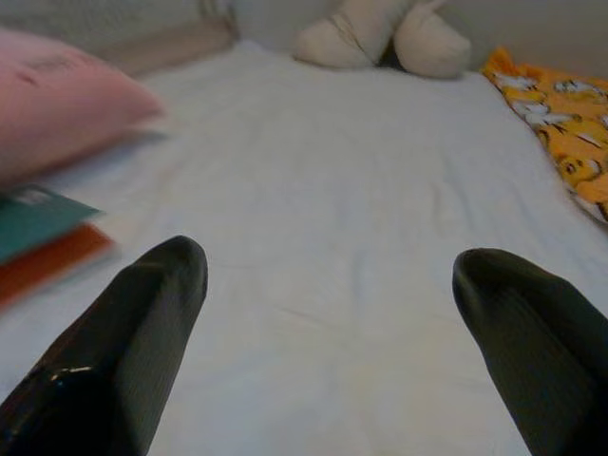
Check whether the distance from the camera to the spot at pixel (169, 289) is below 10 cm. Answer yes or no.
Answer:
yes
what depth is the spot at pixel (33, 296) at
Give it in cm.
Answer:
About 28.2 cm.
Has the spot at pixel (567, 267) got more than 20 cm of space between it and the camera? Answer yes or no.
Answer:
yes
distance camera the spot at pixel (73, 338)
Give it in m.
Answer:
About 0.061 m from the camera.
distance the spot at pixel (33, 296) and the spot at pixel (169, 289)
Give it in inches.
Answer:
Around 10.7 in, point to point.
